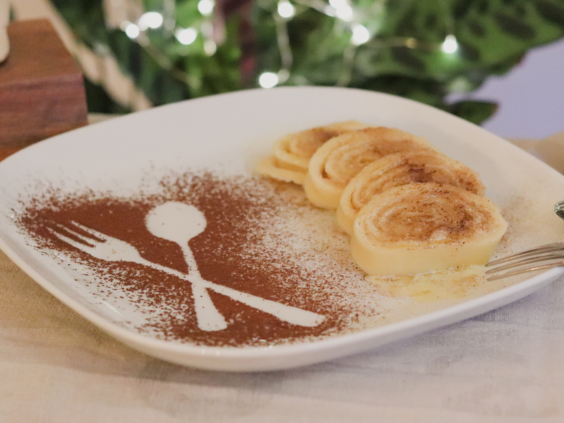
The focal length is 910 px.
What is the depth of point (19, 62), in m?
0.501
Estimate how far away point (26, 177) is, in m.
0.452
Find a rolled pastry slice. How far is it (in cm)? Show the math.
Position in the image: (425, 230)
Opposite edges: (351, 238), (505, 222)
Apparent size = sqrt((505 - 351)^2 + (238 - 222)^2) = 155 px
Actual size ≈ 6.9 cm
Distance = focal length * actual size / apparent size = 910 * 6.9 / 155 = 40.5 cm
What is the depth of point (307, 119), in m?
0.531
